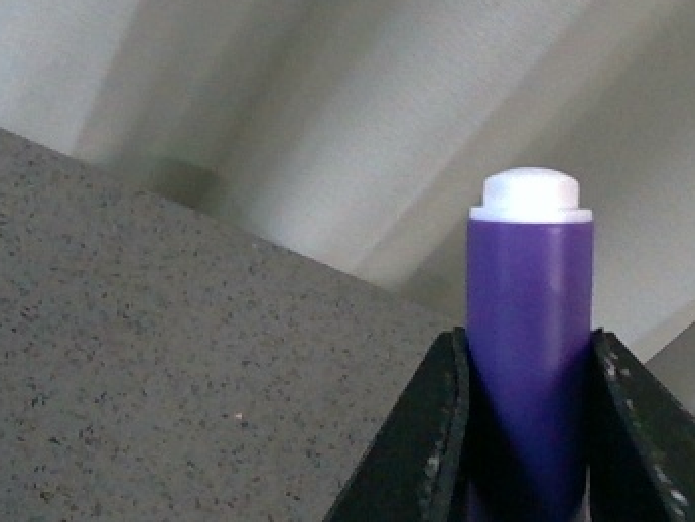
| dist the spot at 333,289 to the spot at 315,192 (meters) | 0.046 |
| dist the spot at 186,19 to the spot at 418,430 (meters) | 0.276 |
| dist the spot at 117,426 to the spot at 3,250 (meters) | 0.078 |
| the spot at 333,289 depth (meters) | 0.386 |
| distance to the spot at 272,230 minus distance to the spot at 117,426 (meters) | 0.117 |
| depth reading for the spot at 3,250 (meters) | 0.304 |
| the spot at 418,430 distance to camera (meters) | 0.079 |
